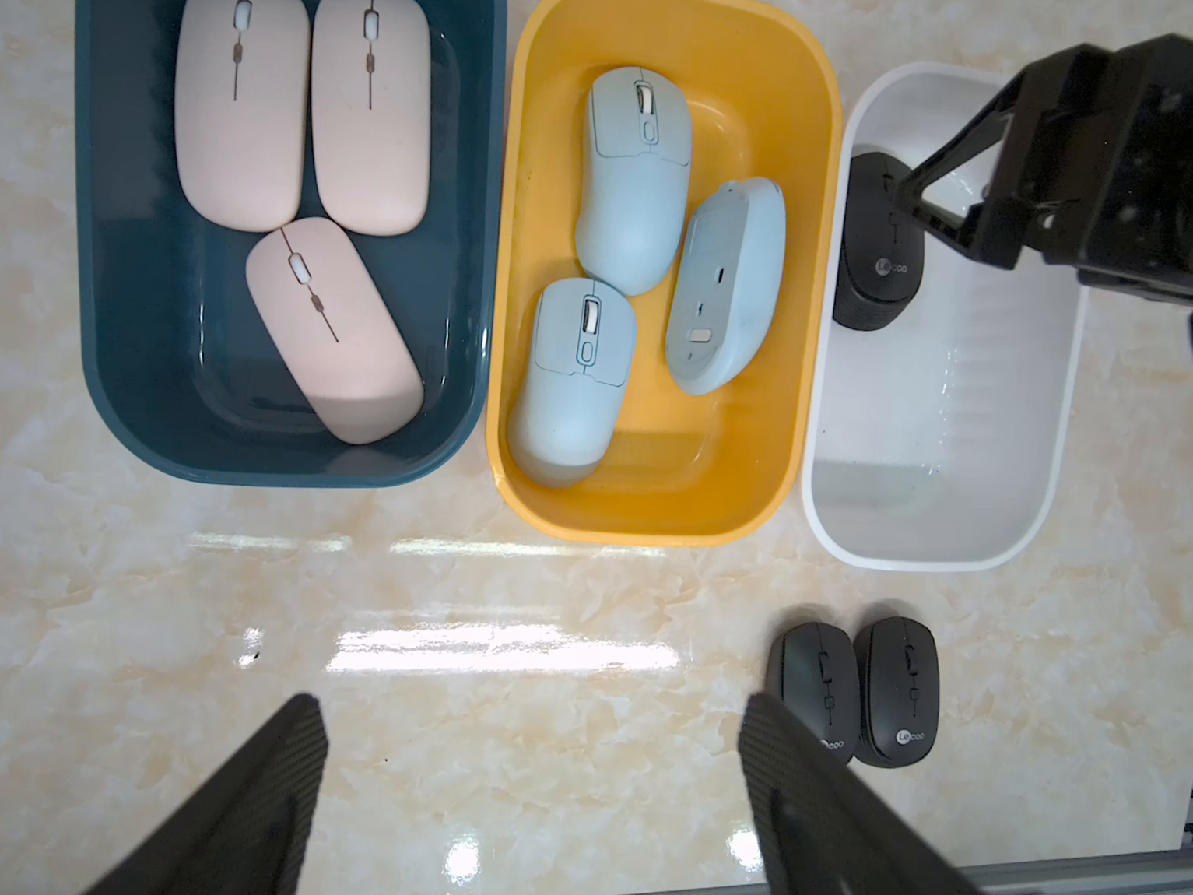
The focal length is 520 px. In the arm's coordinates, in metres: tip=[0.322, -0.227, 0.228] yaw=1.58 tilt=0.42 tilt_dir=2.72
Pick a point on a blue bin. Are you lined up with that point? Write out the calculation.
Blue bin: pixel (119, 380)
Where the gripper would land: (469, 490)
Error right in the image ≈ -0.150 m
Error up in the image ≈ 0.059 m
Image right, in the arm's axes = (cos(yaw), sin(yaw)) = (cos(1.58), sin(1.58)) = (-0.009, 1.000)
Image up, in the arm's axes = (-sin(yaw), cos(yaw)) = (-1.000, -0.009)
Move = error right * image right + error up * image up = -0.150 * (-0.009, 1.000) + 0.059 * (-1.000, -0.009) = (-0.058, -0.151) m
New position = tip + move = (0.322, -0.227) + (-0.058, -0.151) = (0.264, -0.378) m
Length of the move = sqrt((-0.058)^2 + (-0.151)^2) = 0.162 m
Lined up (within 0.02 m)? 0.162 >= 0.02, so no
